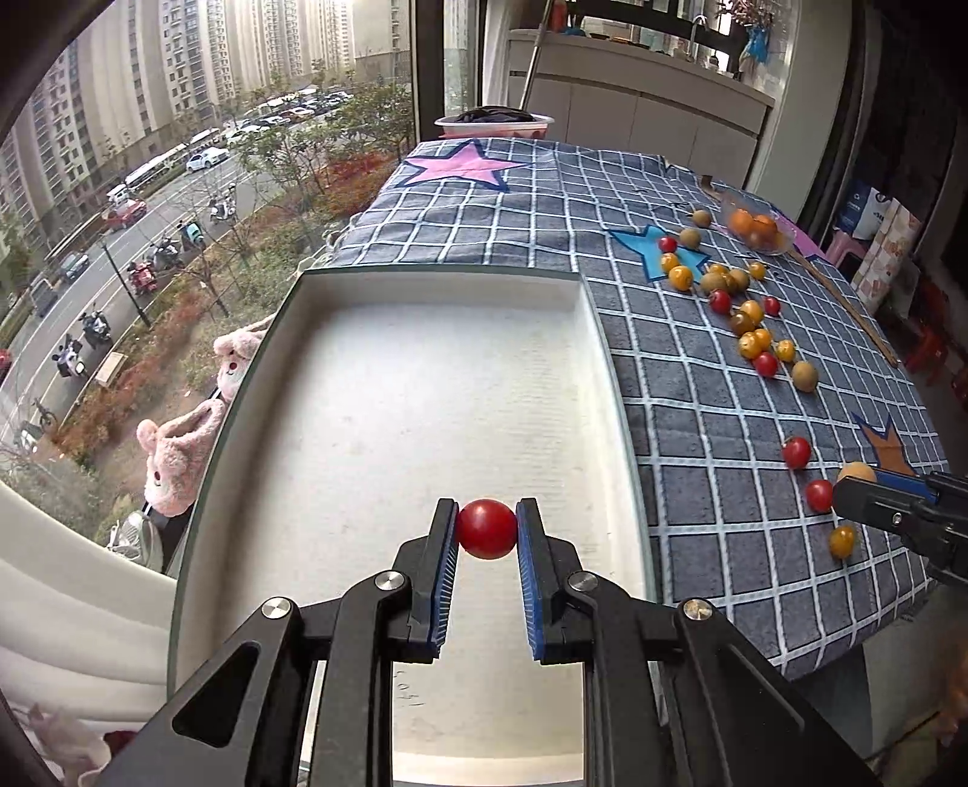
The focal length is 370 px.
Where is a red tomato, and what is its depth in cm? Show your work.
Pixel: (485, 523)
Opposite edges: (486, 499), (486, 559)
Span in pixels = 559 − 499 = 60 px
Physical span ≈ 1.8 cm
Distance = focal length × physical span / span in pixels = 370 × 1.8 / 60 = 11.1 cm
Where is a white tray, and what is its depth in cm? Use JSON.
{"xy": [394, 389], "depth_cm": 21.9}
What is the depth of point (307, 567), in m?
0.16
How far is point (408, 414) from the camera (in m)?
0.21
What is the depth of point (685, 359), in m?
0.25
